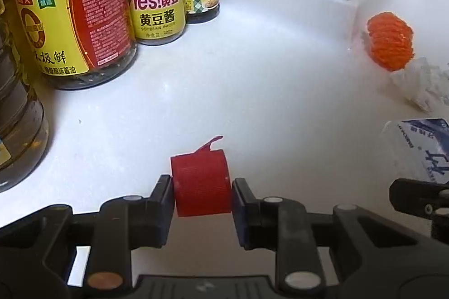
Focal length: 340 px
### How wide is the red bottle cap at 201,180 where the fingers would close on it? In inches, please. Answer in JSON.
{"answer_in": 1.0}

